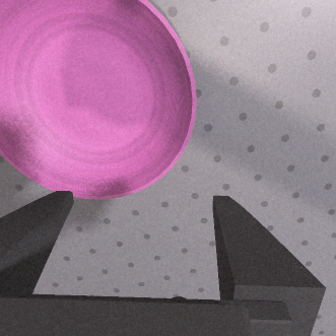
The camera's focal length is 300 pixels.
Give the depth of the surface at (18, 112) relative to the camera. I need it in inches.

roughly 9.4 in

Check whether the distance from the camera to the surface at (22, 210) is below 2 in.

no

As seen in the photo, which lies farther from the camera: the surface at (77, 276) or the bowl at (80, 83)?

the surface at (77, 276)

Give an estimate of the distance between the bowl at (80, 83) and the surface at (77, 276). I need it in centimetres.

roughly 20.7 cm

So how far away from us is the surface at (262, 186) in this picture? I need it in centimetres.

roughly 27.4 cm

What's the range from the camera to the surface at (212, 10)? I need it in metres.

roughly 0.214 m

